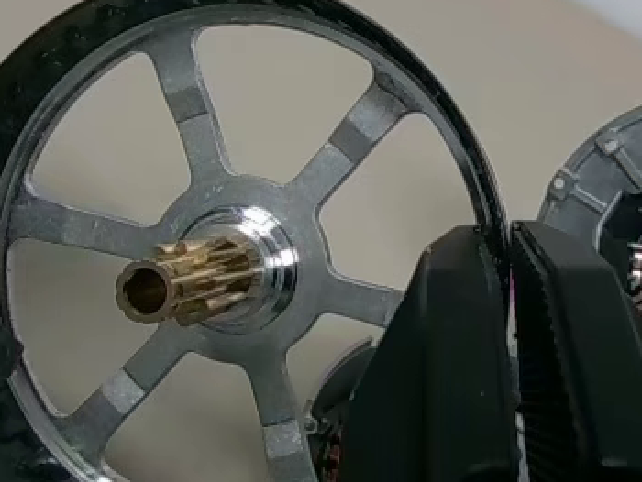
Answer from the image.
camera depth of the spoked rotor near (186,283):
0.09 m
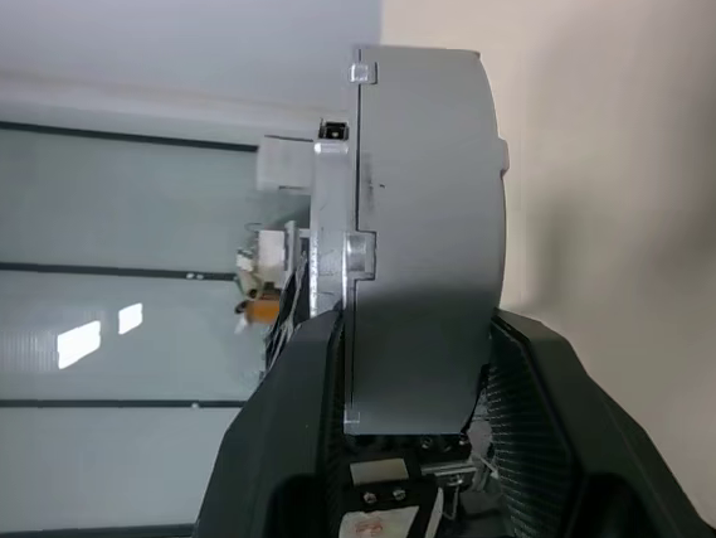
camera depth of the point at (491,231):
0.09 m
